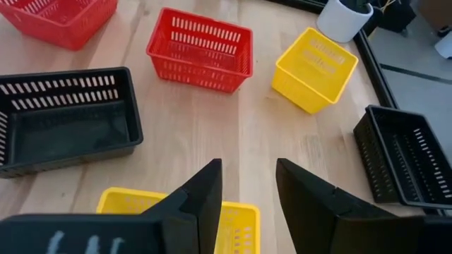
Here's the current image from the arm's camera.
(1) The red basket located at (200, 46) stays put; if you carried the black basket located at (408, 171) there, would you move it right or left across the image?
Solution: left
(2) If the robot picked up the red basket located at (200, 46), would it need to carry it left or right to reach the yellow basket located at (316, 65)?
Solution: right
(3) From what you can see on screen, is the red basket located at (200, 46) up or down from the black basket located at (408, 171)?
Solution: up
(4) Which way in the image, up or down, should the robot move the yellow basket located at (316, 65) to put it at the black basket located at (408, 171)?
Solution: down
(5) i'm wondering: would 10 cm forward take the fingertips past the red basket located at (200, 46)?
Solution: no
